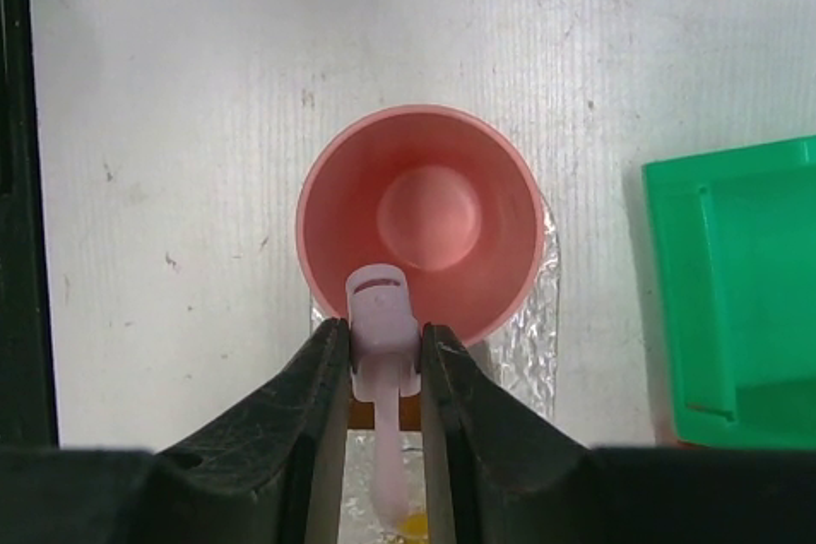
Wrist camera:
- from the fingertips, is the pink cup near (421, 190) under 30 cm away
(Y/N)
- Y
